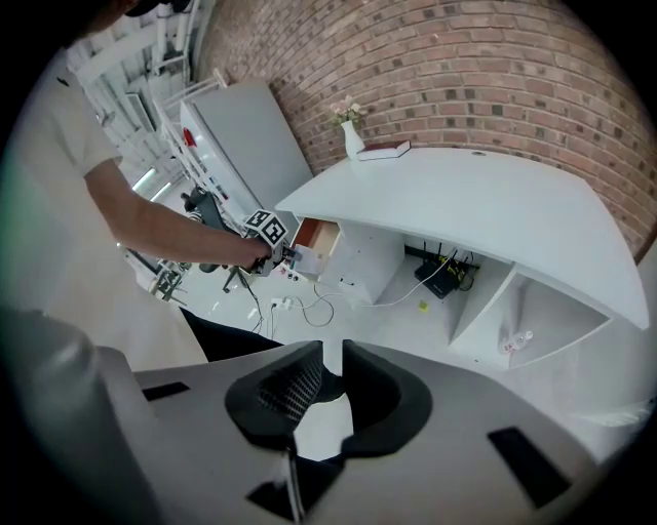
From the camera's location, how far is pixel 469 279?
32.49 inches

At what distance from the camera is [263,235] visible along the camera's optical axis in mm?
342

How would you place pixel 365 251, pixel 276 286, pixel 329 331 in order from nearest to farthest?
pixel 365 251 → pixel 329 331 → pixel 276 286

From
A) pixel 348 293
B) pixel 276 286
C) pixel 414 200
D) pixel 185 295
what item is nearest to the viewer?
pixel 414 200

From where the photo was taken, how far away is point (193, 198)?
4.635ft

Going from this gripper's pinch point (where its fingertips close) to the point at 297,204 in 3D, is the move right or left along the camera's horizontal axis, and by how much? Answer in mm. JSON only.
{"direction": "left", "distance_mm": 127}

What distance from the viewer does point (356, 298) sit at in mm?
1144

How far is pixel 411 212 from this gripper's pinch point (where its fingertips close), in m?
0.337

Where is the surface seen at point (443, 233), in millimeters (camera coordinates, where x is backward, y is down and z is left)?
(-252, -52, -218)

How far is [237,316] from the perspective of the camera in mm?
1549

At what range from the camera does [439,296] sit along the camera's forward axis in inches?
33.64

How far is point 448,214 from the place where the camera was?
0.907 feet

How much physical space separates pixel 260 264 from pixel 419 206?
1.371ft

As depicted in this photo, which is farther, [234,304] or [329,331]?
[234,304]

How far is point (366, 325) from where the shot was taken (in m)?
0.977

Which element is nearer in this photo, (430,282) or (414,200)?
(414,200)

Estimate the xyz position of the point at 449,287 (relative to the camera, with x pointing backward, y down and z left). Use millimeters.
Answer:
(-843, 174, -772)

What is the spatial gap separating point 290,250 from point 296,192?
1.568 feet

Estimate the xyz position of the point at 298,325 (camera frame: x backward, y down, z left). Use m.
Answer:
(-1.201, 0.531, 0.246)

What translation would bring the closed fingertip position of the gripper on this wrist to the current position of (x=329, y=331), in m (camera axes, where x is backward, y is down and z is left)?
(-0.956, 0.461, -0.011)

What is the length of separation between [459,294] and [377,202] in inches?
35.59

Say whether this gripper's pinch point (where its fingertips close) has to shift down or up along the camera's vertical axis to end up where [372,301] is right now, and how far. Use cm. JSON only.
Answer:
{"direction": "down", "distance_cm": 23.0}

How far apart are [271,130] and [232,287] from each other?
1.936 meters

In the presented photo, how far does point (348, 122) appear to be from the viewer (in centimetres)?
66.6

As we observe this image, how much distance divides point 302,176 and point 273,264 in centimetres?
103.3

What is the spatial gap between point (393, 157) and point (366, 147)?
219 mm
